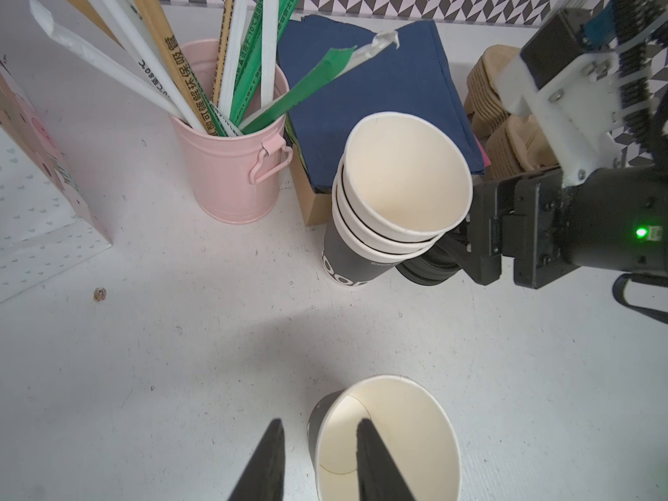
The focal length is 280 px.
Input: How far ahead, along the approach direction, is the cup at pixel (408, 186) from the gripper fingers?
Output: Roughly 14.9 centimetres.
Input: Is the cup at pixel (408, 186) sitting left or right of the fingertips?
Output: It's right for the cup at pixel (408, 186).
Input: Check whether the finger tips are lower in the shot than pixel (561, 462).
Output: No.
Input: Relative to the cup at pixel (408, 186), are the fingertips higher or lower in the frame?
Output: In the frame, the fingertips appear lower than the cup at pixel (408, 186).
